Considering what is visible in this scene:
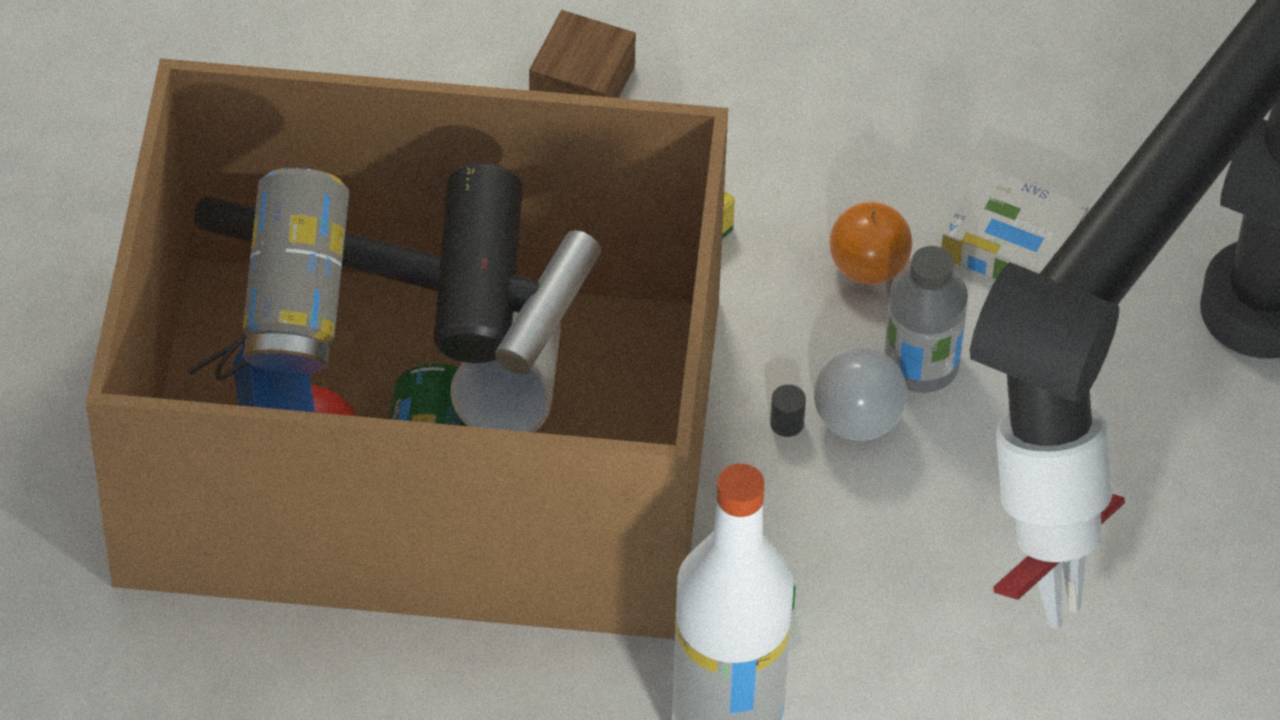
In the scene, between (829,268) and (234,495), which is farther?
(829,268)

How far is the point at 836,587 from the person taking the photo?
3185 mm

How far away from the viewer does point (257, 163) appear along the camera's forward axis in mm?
3247

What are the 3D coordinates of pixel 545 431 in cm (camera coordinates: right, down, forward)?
(-6.8, 5.1, 325.8)

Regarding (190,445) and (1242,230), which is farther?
(1242,230)

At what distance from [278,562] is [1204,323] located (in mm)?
712

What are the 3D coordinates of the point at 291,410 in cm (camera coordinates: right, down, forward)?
(-24.0, 3.5, 312.0)

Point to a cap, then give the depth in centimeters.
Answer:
(787,410), 323.8 centimeters

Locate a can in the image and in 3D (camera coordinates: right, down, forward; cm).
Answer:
[477, 261], at (-11.2, -6.8, 311.5)

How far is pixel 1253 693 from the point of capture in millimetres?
3138

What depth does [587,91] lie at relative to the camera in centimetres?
340.4

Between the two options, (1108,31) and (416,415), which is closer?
(416,415)

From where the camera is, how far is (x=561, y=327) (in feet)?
10.871

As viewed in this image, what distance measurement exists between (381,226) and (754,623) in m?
0.515

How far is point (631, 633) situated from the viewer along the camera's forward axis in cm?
315.6

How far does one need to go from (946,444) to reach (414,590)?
0.407 meters

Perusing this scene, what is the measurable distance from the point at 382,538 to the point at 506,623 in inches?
4.90

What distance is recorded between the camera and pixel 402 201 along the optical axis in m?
3.265

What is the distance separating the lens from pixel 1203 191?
299.0 cm
